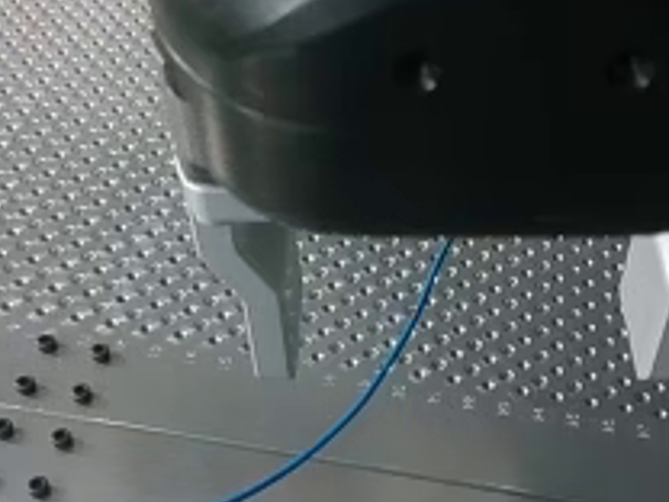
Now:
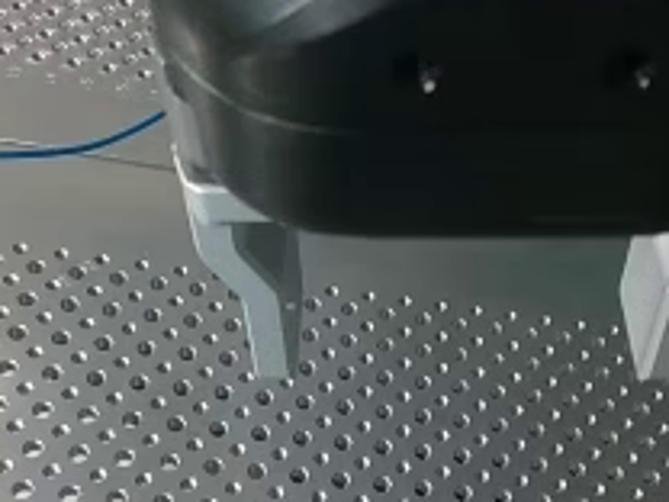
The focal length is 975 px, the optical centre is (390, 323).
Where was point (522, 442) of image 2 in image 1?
out of view
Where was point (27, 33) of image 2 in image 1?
[171, 310]
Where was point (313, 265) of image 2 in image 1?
out of view
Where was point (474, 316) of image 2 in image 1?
out of view
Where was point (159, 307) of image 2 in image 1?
out of view
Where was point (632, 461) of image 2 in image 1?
out of view
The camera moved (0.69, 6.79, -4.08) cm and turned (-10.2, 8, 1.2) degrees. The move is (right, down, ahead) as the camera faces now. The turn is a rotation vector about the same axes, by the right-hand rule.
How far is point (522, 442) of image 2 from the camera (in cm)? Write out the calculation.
Same point in image 1: out of view, so can't triangulate
Depth ≈ 49.5 cm
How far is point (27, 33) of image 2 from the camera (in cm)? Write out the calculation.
Same point in image 1: (171, 310)
Lens distortion: small
Corrected for the turn = (171, 310) rotated by (10.2, -8, -1.2) degrees = (14, 136)
Disparity in y = 136 − 33 = 103 px
Pixels from centre = 136 − 323 = -187 px
Depth = (focal length × move down − pixels from centre × move ahead) ÷ disparity = (975 × 6.79 − (-187) × (-4.08)) ÷ 103 = (6620.25 − 762.96) ÷ 103 = 5857.29 ÷ 103 = 56.9 cm
